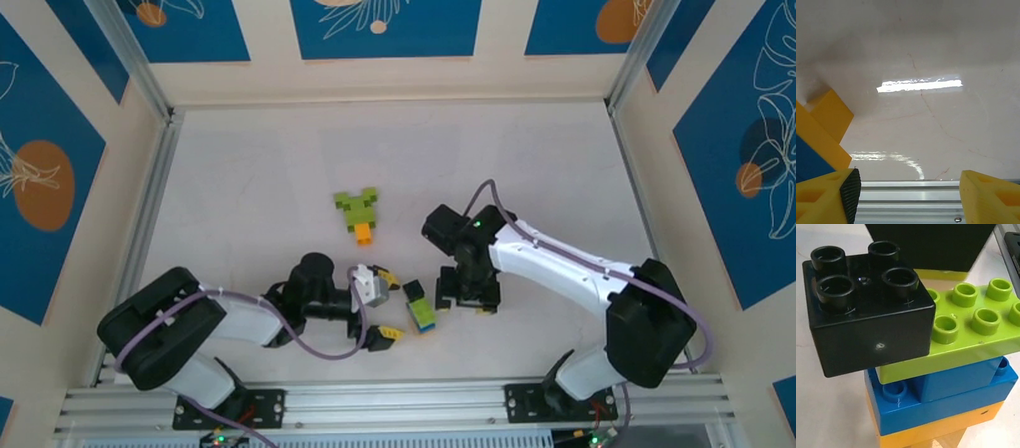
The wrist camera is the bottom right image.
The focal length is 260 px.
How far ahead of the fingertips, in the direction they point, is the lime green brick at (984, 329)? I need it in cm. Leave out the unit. 1.1
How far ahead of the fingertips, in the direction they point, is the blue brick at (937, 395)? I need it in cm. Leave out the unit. 1.3
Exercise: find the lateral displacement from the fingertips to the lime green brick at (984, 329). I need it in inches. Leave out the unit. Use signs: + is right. 0.9
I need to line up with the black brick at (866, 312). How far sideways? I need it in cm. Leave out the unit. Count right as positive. -1.3
